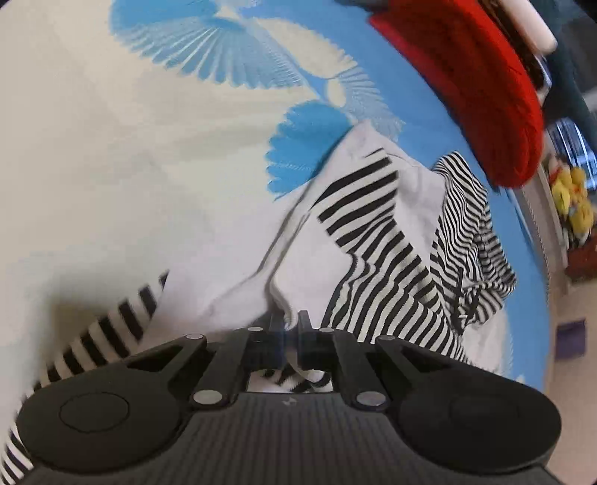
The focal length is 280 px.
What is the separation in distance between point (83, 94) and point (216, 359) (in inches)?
9.08

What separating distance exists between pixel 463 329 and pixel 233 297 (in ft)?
1.074

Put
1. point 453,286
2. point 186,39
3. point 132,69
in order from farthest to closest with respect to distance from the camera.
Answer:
point 453,286, point 186,39, point 132,69

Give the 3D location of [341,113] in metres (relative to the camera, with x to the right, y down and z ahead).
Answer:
(0.059, -0.164, 0.298)

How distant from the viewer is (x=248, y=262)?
0.199 metres

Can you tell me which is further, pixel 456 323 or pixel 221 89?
pixel 456 323

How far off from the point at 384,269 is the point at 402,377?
19.7 cm

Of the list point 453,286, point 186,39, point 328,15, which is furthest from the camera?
point 328,15

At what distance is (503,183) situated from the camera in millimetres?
560

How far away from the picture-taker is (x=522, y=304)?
56.6 centimetres

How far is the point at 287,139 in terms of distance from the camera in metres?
0.244

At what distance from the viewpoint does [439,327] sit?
26.7 cm

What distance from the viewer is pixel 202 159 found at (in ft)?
0.647

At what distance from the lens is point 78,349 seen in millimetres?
125

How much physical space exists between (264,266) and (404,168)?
21.3 cm

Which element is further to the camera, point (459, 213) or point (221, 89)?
point (459, 213)

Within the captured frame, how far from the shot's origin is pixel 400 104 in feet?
1.295

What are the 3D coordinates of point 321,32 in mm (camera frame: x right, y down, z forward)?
(47, -346, 337)

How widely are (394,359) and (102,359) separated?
16.3 cm

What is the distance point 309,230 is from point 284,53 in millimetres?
236

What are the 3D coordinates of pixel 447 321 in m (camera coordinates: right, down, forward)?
(0.207, 0.094, 0.316)

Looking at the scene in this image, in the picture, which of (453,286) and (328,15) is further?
(328,15)

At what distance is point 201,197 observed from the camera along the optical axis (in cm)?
19.1
